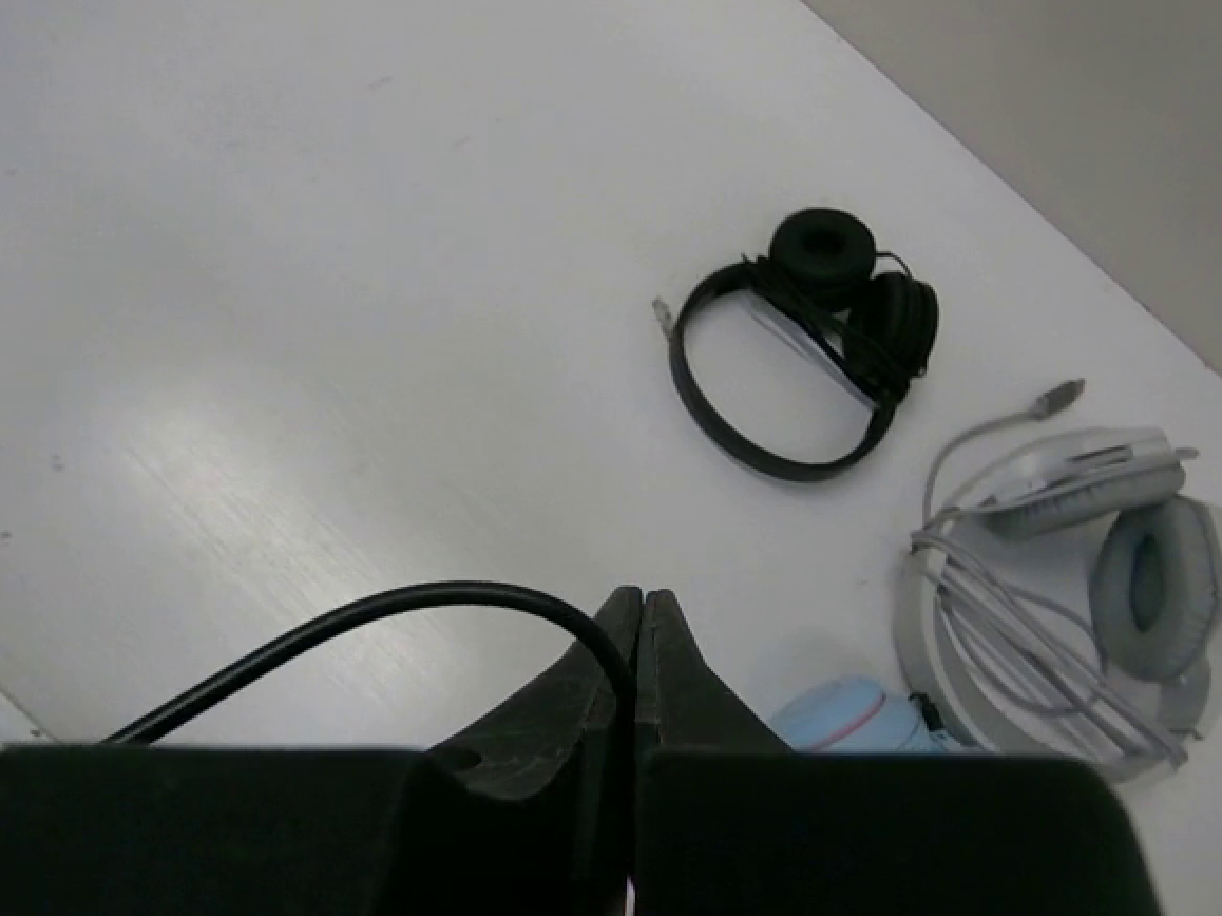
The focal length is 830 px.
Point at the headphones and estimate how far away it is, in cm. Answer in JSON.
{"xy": [874, 326], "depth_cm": 51.0}
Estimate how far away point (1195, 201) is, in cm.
56.4
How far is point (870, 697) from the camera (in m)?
0.405
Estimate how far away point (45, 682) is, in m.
0.376
